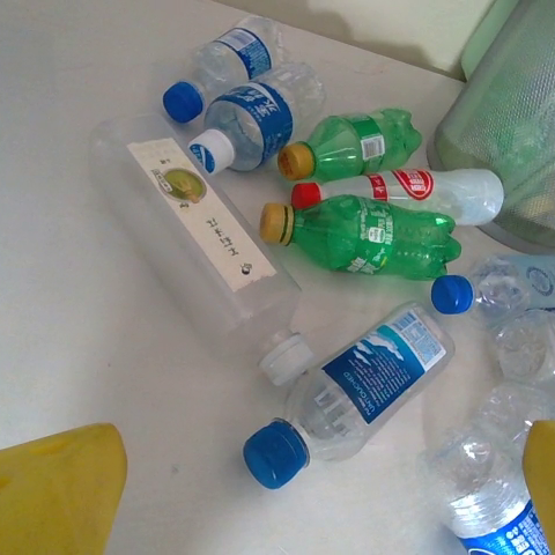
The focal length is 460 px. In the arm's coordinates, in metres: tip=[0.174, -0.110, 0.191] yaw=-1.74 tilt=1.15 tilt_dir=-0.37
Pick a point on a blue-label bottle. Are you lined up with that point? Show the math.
Blue-label bottle: pixel (362, 376)
Going straight down, the gripper lands at: (176, 551)
Gap right in the image: about 0.081 m
Gap up in the image: about 0.086 m
Image right, in the arm's axes = (cos(yaw), sin(yaw)) = (cos(-1.74), sin(-1.74)) = (-0.168, -0.986)
Image up, in the arm's axes = (-sin(yaw), cos(yaw)) = (0.986, -0.168)
Move = gap right * image right + gap up * image up = 0.081 * (-0.168, -0.986) + 0.086 * (0.986, -0.168) = (0.071, -0.094) m
New position = tip + move = (0.174, -0.110) + (0.071, -0.094) = (0.245, -0.204) m
Distance to move = sqrt(0.071^2 + (-0.094)^2) = 0.118 m
Lined up (within 0.02 m)? 0.118 >= 0.02, so no
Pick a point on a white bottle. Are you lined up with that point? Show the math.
White bottle: pixel (431, 191)
Going straight down, the gripper lands at: (176, 551)
Gap right in the image: about 0.162 m
Gap up in the image: about 0.278 m
Image right, in the arm's axes = (cos(yaw), sin(yaw)) = (cos(-1.74), sin(-1.74)) = (-0.168, -0.986)
Image up, in the arm's axes = (-sin(yaw), cos(yaw)) = (0.986, -0.168)
Move = gap right * image right + gap up * image up = 0.162 * (-0.168, -0.986) + 0.278 * (0.986, -0.168) = (0.247, -0.206) m
New position = tip + move = (0.174, -0.110) + (0.247, -0.206) = (0.421, -0.316) m
Distance to move = sqrt(0.247^2 + (-0.206)^2) = 0.322 m
Lined up (within 0.02 m)? 0.322 >= 0.02, so no
